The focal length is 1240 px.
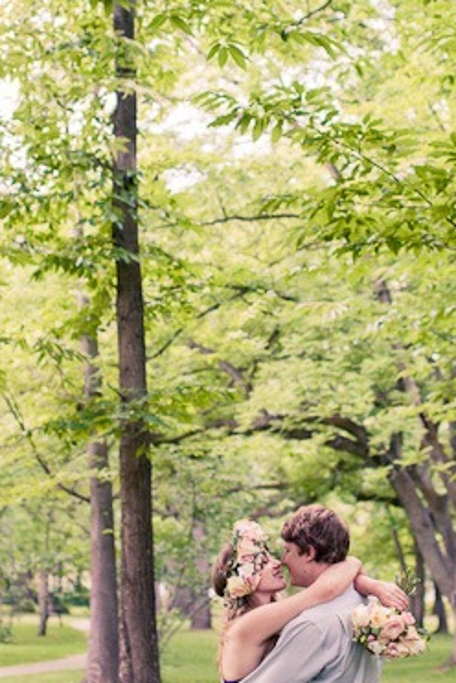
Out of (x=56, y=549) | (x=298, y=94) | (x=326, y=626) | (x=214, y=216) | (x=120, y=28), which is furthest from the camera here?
(x=56, y=549)

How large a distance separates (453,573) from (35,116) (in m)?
16.2

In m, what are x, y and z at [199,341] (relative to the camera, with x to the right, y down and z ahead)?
(-0.47, 0.00, 20.89)

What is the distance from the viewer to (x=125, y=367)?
13.5 metres

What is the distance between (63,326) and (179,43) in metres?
3.25

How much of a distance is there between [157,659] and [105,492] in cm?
574

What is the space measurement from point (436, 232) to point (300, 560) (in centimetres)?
365

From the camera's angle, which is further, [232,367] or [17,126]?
[232,367]

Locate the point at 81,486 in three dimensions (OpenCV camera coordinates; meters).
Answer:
(-2.62, 2.61, 22.63)

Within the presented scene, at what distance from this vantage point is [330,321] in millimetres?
18881

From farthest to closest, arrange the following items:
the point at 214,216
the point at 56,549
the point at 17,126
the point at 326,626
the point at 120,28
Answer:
the point at 56,549, the point at 214,216, the point at 120,28, the point at 17,126, the point at 326,626

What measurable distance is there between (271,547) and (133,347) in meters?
8.61

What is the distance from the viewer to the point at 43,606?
41627mm

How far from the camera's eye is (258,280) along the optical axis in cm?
1689

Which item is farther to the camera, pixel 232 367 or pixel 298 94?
pixel 232 367

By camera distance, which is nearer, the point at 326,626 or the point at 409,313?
the point at 326,626

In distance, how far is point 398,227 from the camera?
296 inches

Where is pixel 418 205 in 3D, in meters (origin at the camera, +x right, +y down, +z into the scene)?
(1.26, -0.90, 8.19)

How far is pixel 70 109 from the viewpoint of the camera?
12206mm

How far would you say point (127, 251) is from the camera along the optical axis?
42.8 ft

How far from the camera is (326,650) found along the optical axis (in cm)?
455

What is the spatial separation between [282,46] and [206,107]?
162 inches

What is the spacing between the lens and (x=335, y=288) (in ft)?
72.3
